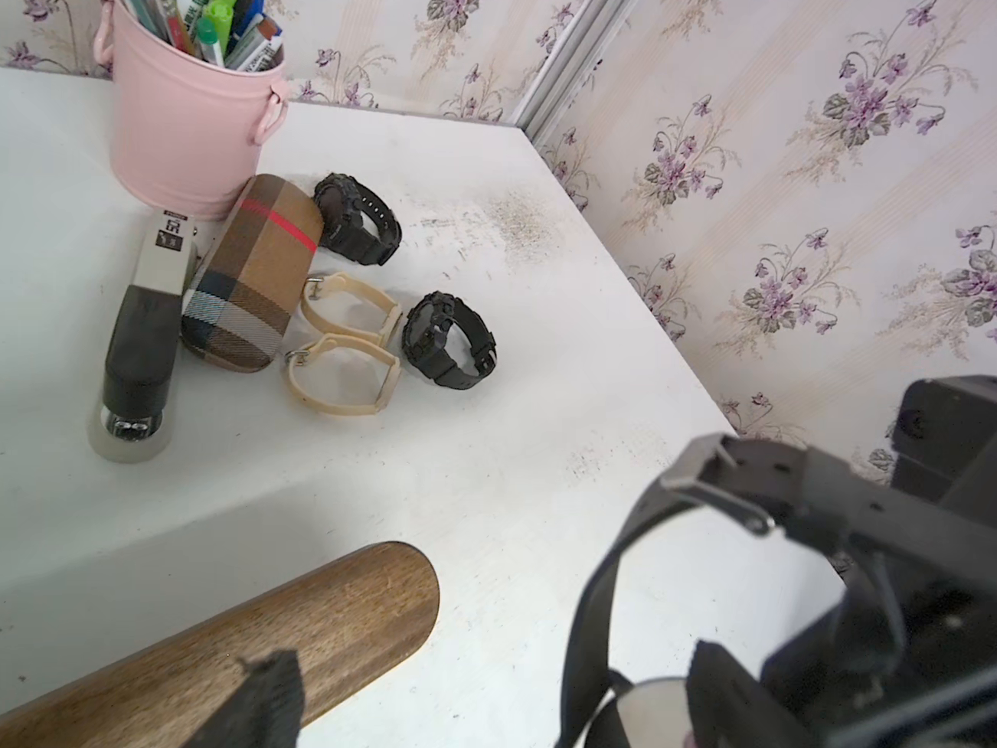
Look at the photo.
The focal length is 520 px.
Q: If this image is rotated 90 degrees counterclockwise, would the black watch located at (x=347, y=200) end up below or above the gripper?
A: Below
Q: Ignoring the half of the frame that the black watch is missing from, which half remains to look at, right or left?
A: Left
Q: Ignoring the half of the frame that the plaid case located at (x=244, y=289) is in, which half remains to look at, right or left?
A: Right
